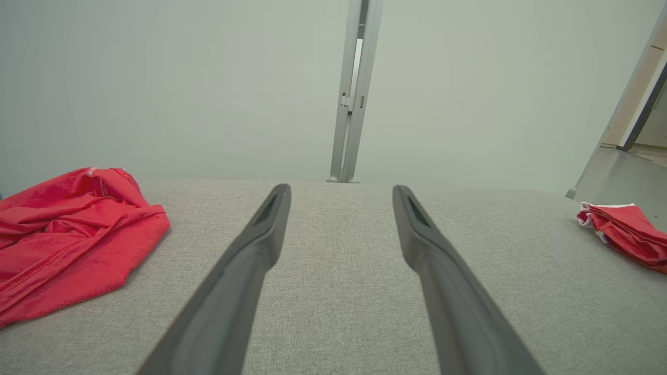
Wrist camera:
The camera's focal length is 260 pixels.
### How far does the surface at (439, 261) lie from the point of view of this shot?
7.1 centimeters

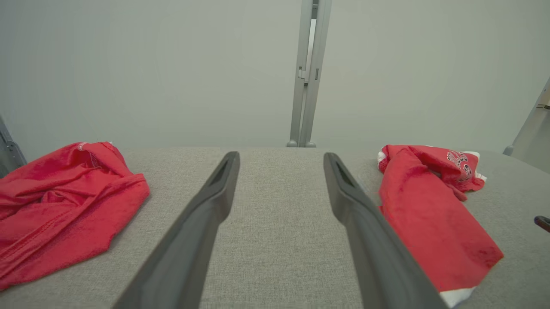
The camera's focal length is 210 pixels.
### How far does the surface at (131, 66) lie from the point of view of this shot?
62.5 centimeters

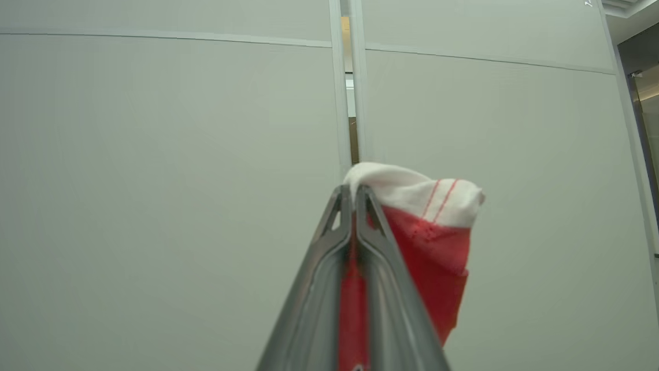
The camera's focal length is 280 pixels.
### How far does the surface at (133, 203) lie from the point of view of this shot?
61.9 centimeters

